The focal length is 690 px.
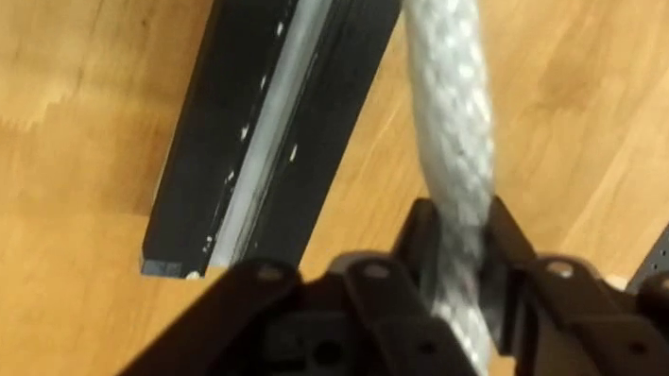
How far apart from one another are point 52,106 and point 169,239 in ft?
0.268

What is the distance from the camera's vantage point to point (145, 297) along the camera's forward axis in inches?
14.37

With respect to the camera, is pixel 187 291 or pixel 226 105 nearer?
pixel 226 105

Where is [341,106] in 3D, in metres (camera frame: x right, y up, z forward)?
(0.003, 0.033, 0.275)

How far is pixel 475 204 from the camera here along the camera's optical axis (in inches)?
5.96

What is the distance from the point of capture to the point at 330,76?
26.7 centimetres

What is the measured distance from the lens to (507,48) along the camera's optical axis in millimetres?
351

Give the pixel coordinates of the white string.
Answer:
(444,15)

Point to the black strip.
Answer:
[247,15]

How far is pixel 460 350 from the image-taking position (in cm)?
9.8

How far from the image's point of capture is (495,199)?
0.162 metres

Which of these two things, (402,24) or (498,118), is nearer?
(402,24)

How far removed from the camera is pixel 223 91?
0.845 feet

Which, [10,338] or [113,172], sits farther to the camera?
[10,338]

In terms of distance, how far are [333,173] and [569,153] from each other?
0.173 metres

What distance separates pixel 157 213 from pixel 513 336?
178 millimetres

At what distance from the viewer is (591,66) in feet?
1.220

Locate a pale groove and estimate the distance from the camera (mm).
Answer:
[287, 81], 264 mm

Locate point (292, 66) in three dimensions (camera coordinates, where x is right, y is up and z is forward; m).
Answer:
(-0.016, 0.046, 0.261)

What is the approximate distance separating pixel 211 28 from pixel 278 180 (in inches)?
2.70
